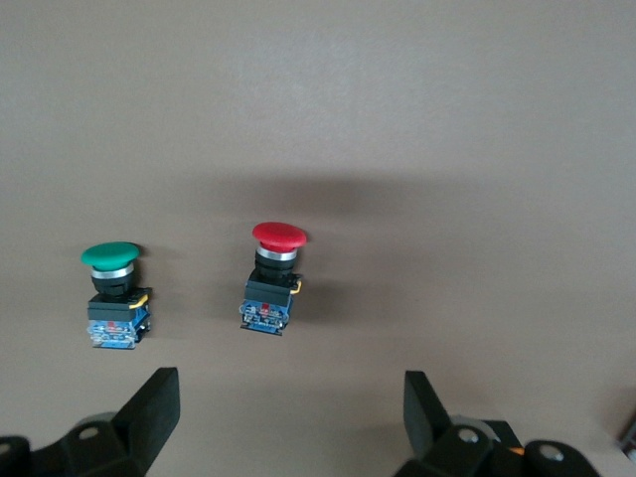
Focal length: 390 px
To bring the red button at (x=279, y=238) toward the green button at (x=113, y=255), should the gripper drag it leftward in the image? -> Yes
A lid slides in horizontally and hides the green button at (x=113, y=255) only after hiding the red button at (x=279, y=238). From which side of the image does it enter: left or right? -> Right
